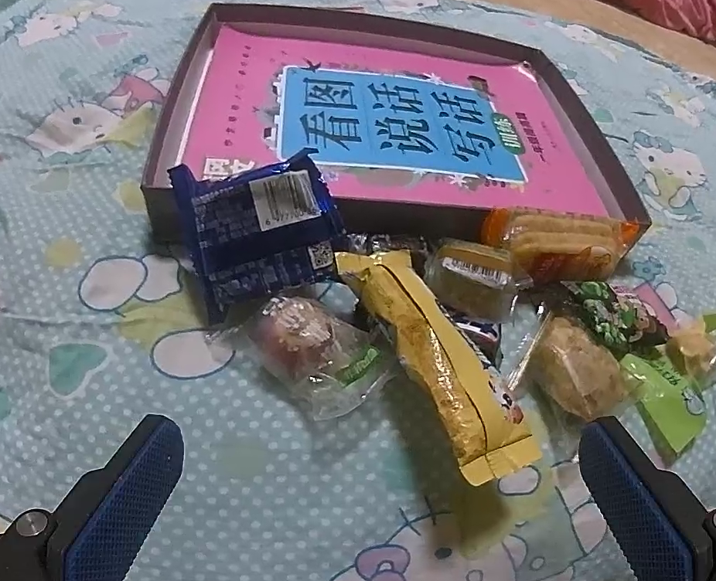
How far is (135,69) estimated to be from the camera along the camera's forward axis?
0.998ft

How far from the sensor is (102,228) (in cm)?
22.3

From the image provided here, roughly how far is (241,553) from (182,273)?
0.132 m

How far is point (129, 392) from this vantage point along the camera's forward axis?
7.31 inches

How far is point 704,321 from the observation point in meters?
0.233

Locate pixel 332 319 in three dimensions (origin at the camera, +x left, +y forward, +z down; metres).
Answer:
(0.011, 0.198, 0.012)

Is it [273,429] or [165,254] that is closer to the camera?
[273,429]

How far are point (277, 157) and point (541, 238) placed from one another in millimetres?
159

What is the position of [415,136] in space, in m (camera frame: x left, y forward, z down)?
(-0.038, 0.309, -0.104)

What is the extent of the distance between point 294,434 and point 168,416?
0.054 metres

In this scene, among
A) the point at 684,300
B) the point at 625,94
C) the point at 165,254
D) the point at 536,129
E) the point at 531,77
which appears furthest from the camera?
the point at 625,94

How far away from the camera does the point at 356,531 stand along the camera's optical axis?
180mm

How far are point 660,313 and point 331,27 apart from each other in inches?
13.27

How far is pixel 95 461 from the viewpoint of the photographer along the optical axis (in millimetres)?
169

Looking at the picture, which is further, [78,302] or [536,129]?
[536,129]

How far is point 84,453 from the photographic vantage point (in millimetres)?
169

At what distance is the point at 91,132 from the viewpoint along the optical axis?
0.273m

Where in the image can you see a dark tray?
(590, 124)
